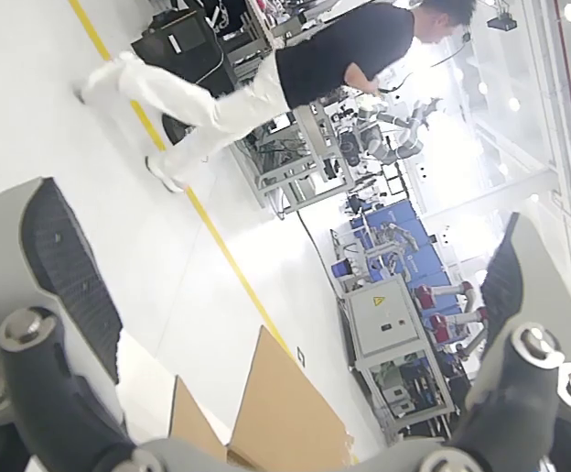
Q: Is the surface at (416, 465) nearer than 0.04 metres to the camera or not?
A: no
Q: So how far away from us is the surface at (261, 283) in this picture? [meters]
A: 3.44
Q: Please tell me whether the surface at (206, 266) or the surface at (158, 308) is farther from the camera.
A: surface at (206, 266)
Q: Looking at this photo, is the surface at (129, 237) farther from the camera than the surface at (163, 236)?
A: no
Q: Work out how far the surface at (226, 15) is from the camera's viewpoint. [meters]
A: 3.31
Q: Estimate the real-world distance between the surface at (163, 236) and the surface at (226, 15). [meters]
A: 2.01
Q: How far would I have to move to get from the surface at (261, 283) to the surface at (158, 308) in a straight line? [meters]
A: 1.46
